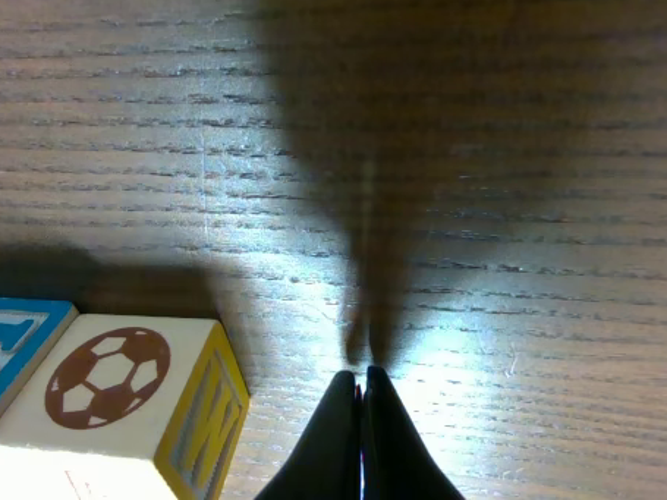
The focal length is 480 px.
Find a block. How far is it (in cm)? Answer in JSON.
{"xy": [123, 418], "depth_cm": 7.9}
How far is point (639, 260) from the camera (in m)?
0.07
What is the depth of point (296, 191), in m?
0.07
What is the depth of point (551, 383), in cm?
9.3
